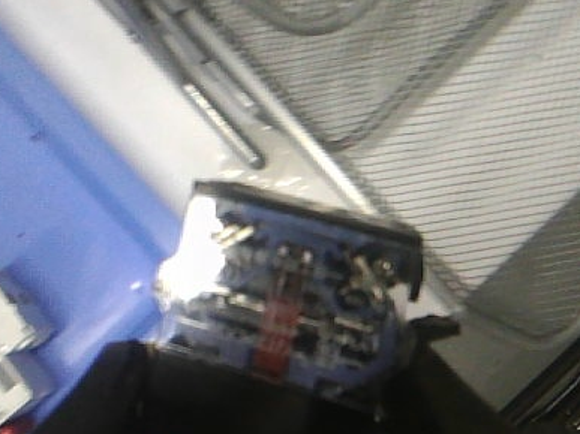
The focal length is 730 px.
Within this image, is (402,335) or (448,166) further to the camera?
(448,166)

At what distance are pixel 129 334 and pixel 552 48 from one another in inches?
10.15

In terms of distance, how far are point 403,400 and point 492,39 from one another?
1.024 feet

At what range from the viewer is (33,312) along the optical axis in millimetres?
361

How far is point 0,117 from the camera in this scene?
1.269 feet

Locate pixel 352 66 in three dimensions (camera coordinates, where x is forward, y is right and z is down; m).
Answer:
(0.384, 0.033, -0.078)

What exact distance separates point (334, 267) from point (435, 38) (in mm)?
303

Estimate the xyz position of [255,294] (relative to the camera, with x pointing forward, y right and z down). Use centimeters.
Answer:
(10.5, -0.5, 1.1)

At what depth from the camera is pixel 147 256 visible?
376 millimetres

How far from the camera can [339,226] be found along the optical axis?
0.348 ft

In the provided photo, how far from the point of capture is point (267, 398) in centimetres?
10.3

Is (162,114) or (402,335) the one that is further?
(162,114)

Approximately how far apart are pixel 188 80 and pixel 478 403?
11.95 inches

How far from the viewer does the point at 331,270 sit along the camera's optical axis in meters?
0.105

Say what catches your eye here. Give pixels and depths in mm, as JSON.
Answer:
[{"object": "blue tray", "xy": [12, 168], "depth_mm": 383}, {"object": "rack", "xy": [385, 33], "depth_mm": 383}]

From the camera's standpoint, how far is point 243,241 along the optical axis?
106mm

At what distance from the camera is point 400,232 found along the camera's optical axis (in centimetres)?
10.7
